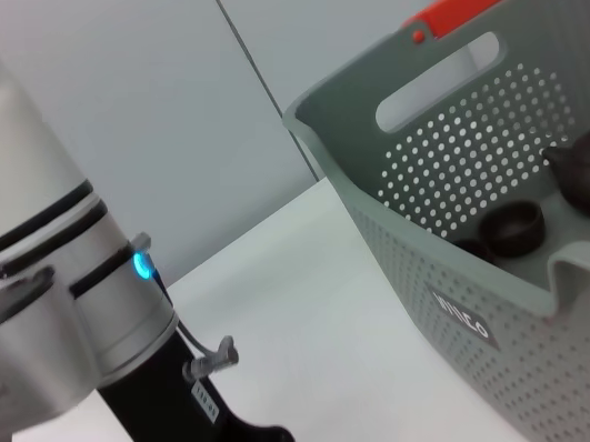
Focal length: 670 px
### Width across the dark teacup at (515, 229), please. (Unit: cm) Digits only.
4.8

